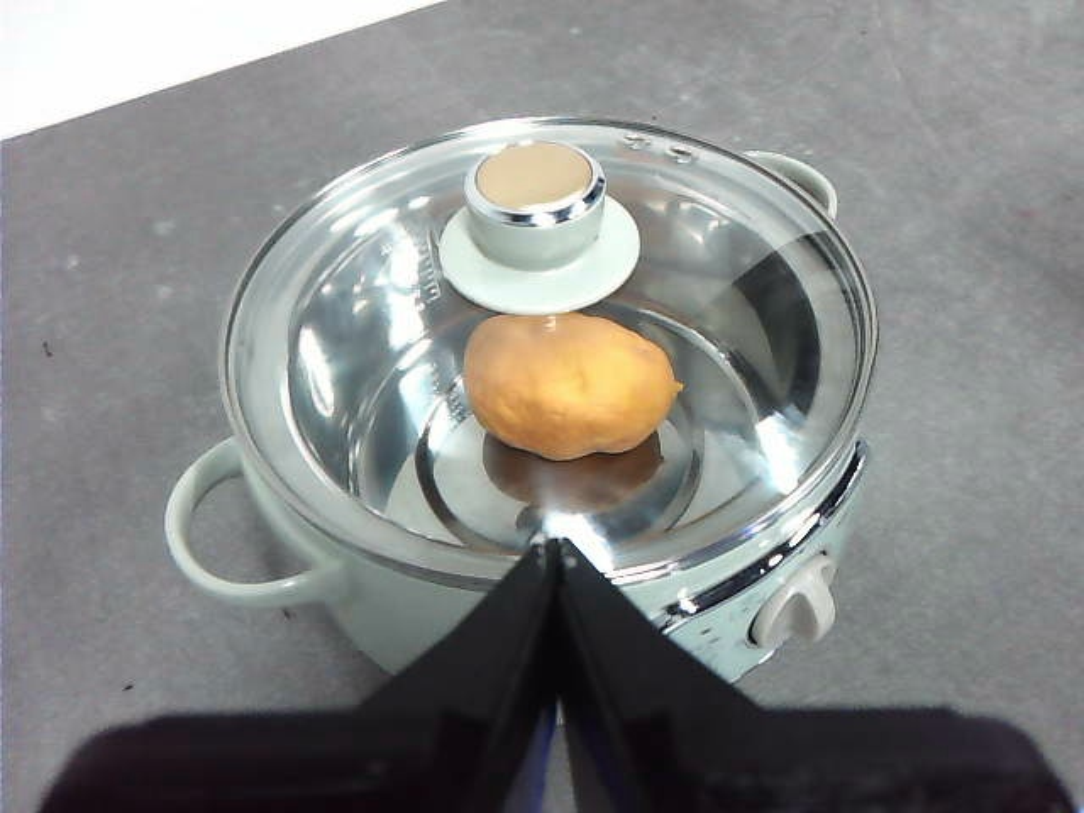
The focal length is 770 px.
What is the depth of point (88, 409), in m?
0.456
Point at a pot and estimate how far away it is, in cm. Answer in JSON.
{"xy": [407, 613], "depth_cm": 25.4}
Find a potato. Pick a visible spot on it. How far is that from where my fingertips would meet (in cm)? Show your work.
Where the fingertips would meet: at (554, 563), depth ≈ 13.3 cm
Potato: at (568, 387), depth ≈ 31.6 cm
Ahead = object depth − fingertip depth = 31.6 − 13.3 = 18.3 cm
Right of the fingertips ≈ 0.6 cm
Down from the fingertips ≈ -3.5 cm
Total distance = √(ahead² + right² + down²) = √(18.3² + 0.6² + (-3.5)²) = 18.6 cm
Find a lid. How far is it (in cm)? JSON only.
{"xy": [712, 324], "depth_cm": 36.8}
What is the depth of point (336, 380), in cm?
32.8
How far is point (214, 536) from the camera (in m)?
0.399
